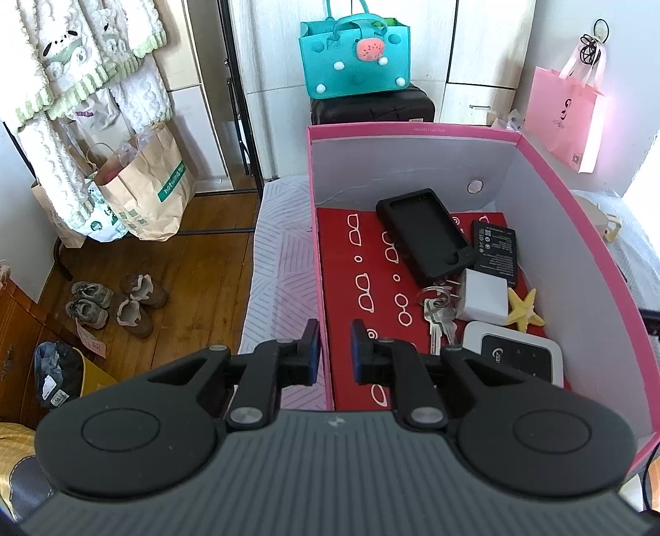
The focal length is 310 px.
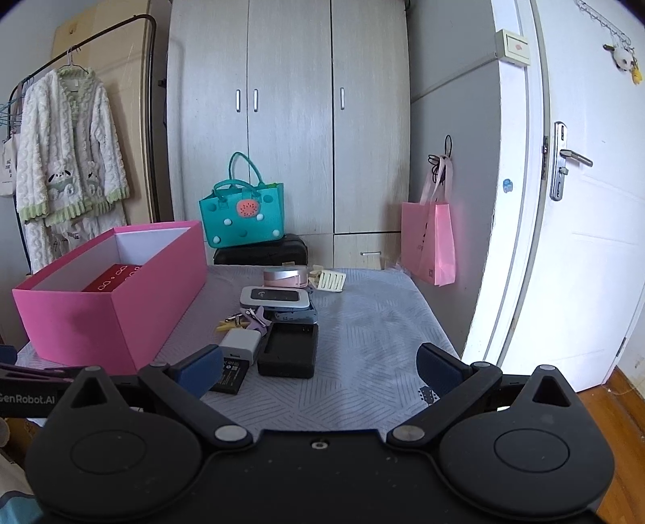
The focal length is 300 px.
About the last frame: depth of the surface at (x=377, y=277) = 54.2cm
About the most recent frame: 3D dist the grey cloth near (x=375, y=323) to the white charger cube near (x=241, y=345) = 18.2cm
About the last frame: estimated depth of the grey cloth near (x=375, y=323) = 40.2cm
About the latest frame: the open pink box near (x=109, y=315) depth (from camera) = 24.4cm
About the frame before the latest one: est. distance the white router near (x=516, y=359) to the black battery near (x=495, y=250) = 10.7cm
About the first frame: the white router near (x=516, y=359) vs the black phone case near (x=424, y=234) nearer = The white router
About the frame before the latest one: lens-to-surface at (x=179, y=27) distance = 71.2cm
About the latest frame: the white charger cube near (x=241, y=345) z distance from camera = 32.3cm
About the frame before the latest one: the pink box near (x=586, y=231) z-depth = 17.9cm
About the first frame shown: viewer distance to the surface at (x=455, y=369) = 7.9cm
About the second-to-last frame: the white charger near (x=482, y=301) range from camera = 22.9cm
